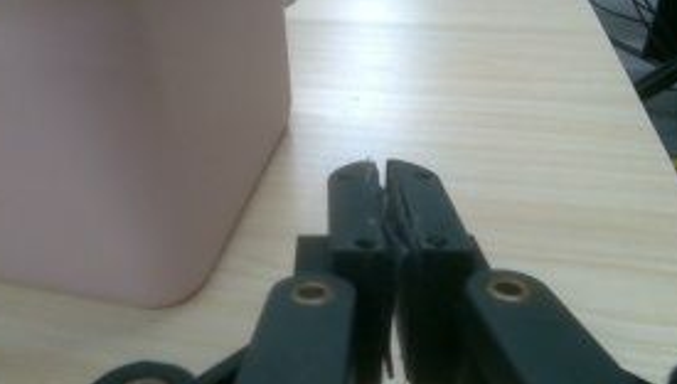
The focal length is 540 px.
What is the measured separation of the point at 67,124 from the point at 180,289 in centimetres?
7.8

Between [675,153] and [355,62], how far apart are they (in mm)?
1158

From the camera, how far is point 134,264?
0.18 meters

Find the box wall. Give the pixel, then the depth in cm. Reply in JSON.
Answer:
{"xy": [40, 84], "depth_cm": 13.5}

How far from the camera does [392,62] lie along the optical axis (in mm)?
340

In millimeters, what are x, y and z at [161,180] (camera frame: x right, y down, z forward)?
(-56, -4, 168)

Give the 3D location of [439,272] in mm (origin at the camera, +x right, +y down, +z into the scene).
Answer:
(15, 12, 79)

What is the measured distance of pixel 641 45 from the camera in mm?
1604

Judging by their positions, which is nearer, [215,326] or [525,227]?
[215,326]

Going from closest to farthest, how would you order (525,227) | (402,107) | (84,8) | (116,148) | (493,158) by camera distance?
(84,8)
(116,148)
(525,227)
(493,158)
(402,107)

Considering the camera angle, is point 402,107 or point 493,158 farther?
point 402,107

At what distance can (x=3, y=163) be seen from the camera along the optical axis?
0.16 m

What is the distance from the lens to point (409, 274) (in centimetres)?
8.1

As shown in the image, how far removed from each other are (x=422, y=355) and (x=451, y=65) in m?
0.28

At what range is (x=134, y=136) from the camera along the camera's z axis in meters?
0.15

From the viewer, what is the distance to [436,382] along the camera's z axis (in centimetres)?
8.3

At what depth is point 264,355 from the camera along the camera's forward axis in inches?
2.40

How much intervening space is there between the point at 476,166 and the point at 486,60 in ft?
0.36
